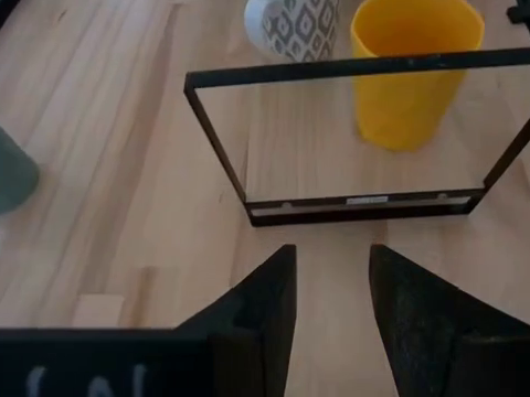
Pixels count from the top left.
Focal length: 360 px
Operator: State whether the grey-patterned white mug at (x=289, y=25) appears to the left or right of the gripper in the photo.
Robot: Left.
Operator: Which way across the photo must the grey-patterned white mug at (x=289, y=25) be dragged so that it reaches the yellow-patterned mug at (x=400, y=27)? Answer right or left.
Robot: Right.
